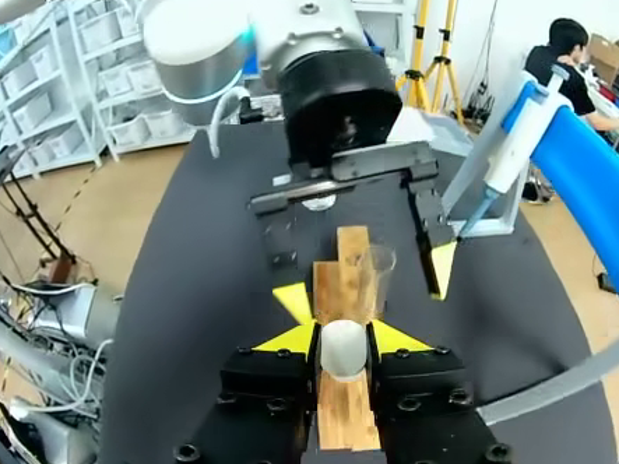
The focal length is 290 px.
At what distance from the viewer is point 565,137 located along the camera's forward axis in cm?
18.1

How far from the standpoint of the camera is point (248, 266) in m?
0.423

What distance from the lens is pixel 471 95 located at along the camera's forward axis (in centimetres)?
215.0

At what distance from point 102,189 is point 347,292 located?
232.3 centimetres

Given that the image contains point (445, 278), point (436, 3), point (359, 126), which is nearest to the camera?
point (359, 126)

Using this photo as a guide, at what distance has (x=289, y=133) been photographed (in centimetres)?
15.7

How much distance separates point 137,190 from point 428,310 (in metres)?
2.030

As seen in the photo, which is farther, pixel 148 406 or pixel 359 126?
pixel 148 406

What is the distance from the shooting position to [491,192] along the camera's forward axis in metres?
0.264

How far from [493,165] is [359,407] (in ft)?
0.948

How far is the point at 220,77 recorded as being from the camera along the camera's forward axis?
10.61 inches

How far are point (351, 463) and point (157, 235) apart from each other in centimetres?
45.2

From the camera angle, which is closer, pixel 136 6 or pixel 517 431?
pixel 517 431

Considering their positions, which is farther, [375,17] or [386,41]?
[386,41]

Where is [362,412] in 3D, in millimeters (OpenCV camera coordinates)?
(50, 193, 266)

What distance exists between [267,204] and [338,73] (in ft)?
0.321

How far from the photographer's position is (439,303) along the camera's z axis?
0.356 meters

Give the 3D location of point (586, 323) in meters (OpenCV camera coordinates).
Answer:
(1.334, 0.490, 0.915)

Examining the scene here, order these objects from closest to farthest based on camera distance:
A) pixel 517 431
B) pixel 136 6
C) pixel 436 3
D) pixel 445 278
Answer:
1. pixel 445 278
2. pixel 517 431
3. pixel 136 6
4. pixel 436 3

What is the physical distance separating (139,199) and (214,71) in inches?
72.13

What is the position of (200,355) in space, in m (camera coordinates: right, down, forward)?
(-0.142, 0.157, 0.335)

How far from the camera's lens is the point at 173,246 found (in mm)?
456

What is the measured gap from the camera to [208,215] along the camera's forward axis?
49.7 cm
